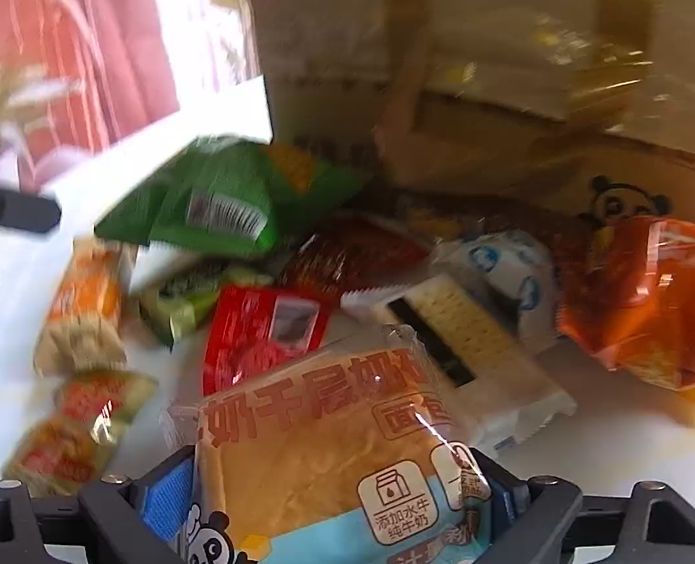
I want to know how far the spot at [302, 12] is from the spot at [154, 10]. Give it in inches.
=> approx. 16.4 in
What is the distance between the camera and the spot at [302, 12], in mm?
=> approx. 258 mm
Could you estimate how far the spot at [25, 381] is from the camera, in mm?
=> approx. 231 mm
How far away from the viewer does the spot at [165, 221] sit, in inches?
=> approx. 9.8 in
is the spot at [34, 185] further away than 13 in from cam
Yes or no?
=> yes
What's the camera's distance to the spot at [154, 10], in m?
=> approx. 0.540 m
